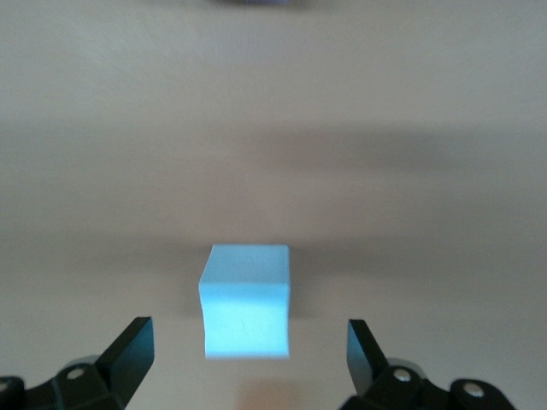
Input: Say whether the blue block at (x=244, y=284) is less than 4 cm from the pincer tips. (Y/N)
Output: N.
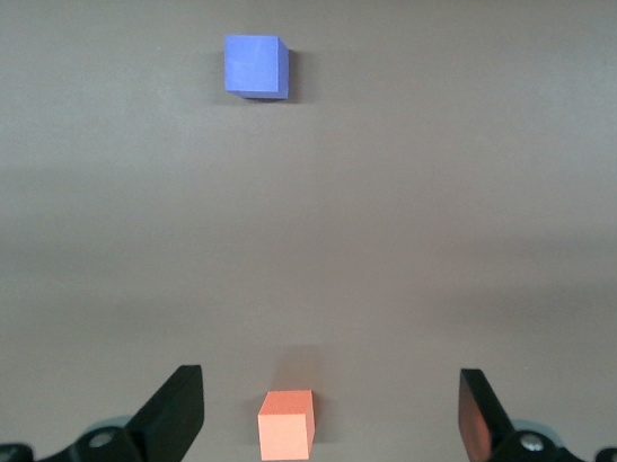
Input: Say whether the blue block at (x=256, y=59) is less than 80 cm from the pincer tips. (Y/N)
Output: Y.
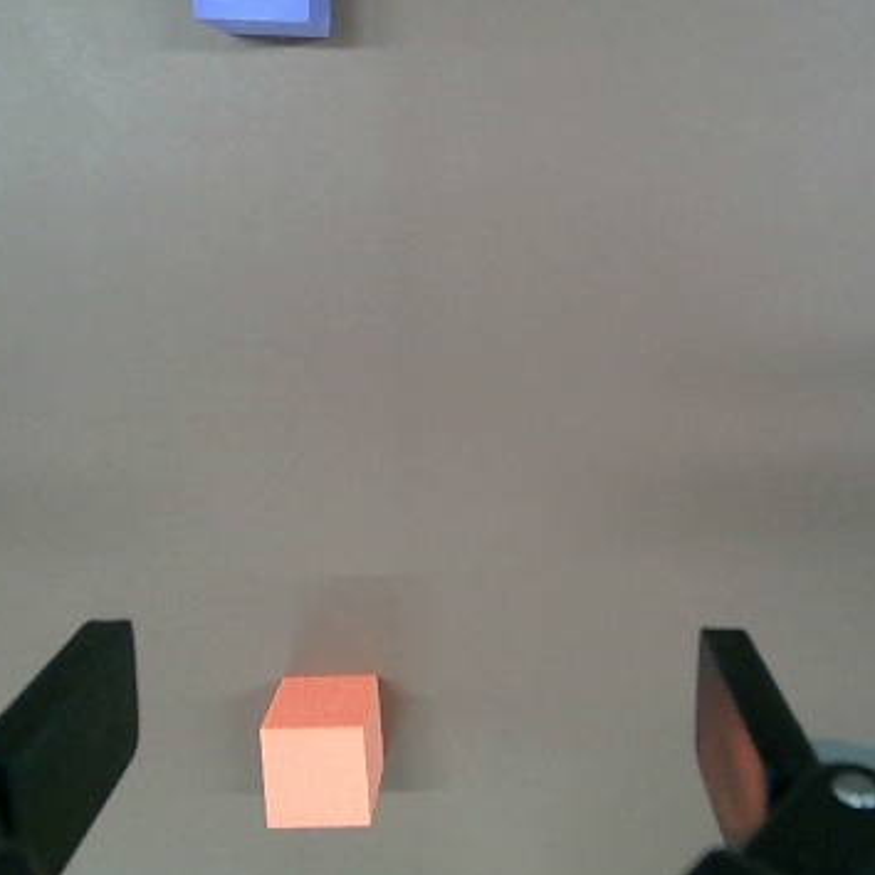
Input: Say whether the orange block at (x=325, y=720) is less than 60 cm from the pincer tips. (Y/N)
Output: Y.
